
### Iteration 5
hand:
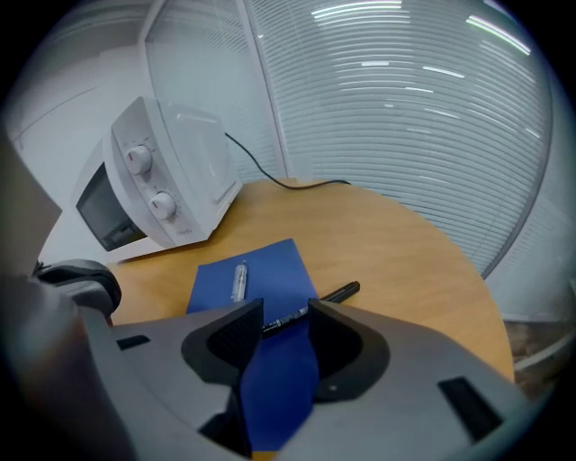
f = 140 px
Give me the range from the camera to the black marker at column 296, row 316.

10.9 centimetres.

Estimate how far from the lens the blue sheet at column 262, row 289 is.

13.9 centimetres.

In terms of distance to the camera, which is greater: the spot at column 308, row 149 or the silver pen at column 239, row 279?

The spot at column 308, row 149.


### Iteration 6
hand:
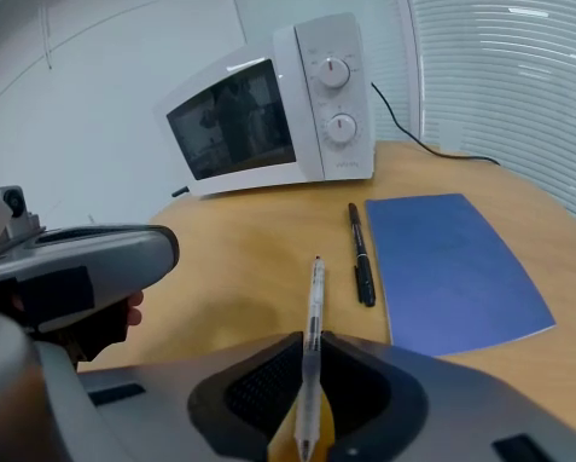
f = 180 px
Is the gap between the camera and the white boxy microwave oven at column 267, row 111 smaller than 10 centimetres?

No.

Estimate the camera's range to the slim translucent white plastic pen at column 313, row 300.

13.9 centimetres.

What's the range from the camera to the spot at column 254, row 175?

34.8 centimetres.

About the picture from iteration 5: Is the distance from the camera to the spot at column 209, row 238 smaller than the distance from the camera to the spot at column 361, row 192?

Yes.

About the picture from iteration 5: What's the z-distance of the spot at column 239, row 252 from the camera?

19.7 centimetres.

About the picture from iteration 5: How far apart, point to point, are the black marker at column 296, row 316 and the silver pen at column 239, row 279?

7.8 centimetres.

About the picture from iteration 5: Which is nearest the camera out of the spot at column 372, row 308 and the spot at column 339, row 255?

The spot at column 372, row 308.

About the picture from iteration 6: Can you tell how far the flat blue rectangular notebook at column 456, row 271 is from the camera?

11.6 centimetres.

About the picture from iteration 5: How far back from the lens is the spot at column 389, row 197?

41.0 centimetres.

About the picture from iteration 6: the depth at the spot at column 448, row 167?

27.8 centimetres.

